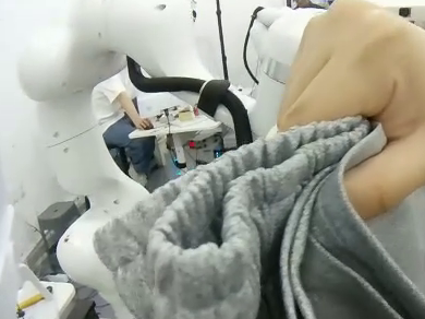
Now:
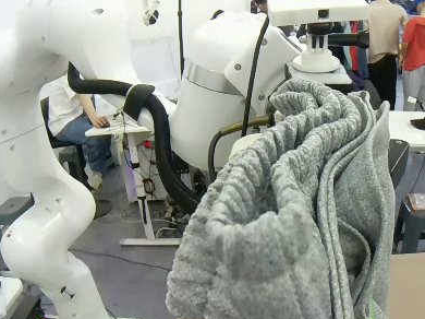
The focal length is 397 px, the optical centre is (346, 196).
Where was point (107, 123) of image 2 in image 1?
[150, 125]
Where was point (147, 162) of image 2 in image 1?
[193, 161]
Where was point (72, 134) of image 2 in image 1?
[114, 137]
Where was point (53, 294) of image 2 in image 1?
[112, 297]
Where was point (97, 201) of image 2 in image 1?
hidden
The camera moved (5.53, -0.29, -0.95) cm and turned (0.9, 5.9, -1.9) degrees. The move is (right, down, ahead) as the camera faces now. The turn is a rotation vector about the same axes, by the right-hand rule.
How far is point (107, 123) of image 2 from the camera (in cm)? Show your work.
In image 1: (150, 125)
Lens distortion: too large to triangulate
Depth ≈ 209.9 cm
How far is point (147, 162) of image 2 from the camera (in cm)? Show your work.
In image 1: (193, 161)
Lens distortion: too large to triangulate
Depth ≈ 249.6 cm
